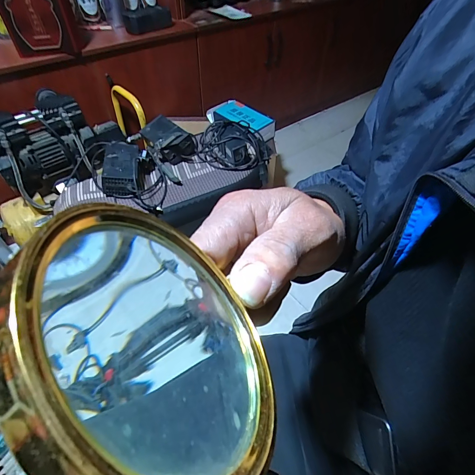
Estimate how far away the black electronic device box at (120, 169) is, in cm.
86.5
